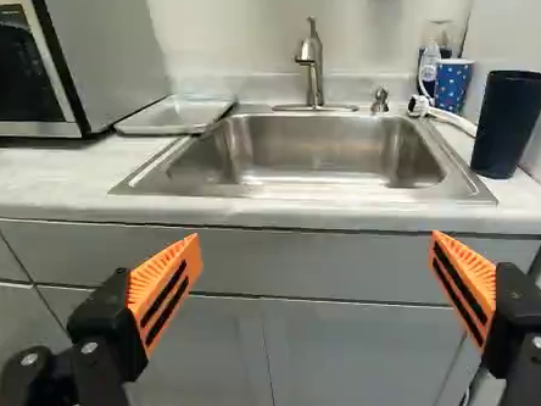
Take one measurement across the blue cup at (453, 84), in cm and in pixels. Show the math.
True size ≈ 8.0 cm
Endpoints: (435, 83), (467, 86)
Size in pixels = √((467 - 435)² + (86 - 83)²) = 32 px
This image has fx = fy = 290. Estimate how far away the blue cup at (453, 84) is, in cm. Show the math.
Depth = focal length × true size / size in pixels = 290 × 8.0 / 32 = 72.5 cm
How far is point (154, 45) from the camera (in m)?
0.863
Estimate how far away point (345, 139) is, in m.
0.861
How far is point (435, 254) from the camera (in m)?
0.169
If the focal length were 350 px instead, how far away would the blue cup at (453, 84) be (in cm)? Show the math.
Depth = focal length × true size / size in pixels = 350 × 8.0 / 32 = 87.5 cm
